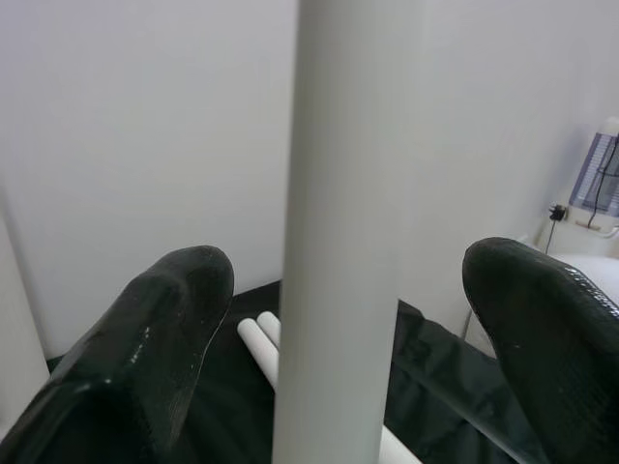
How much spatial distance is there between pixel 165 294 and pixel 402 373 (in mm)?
517

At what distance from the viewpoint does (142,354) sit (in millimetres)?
59

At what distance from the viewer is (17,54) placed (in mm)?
341

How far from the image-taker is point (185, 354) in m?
0.072

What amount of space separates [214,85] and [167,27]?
77 mm

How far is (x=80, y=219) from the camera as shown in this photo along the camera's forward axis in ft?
1.358

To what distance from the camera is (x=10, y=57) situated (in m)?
0.338

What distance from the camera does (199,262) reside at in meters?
0.085

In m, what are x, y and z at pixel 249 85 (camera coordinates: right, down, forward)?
(-0.080, -0.185, 0.490)

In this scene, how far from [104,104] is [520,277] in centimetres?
43.0

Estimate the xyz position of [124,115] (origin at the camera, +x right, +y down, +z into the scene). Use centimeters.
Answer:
(-19.9, -12.4, 41.1)

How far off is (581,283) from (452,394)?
19.66 inches

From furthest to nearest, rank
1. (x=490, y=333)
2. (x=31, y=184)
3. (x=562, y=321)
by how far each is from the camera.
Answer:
(x=31, y=184)
(x=490, y=333)
(x=562, y=321)

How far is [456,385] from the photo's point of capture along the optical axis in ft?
1.713

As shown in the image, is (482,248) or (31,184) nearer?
(482,248)

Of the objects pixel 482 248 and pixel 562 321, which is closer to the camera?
pixel 562 321

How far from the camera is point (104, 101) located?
0.396 m

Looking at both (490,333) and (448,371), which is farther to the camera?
(448,371)

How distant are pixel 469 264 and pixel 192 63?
429 millimetres

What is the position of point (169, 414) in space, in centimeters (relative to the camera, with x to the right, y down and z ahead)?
(-2.4, 3.1, 6.6)

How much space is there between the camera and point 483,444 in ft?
1.448

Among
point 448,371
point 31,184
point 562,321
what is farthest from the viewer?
point 448,371

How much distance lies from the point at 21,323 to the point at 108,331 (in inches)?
17.71
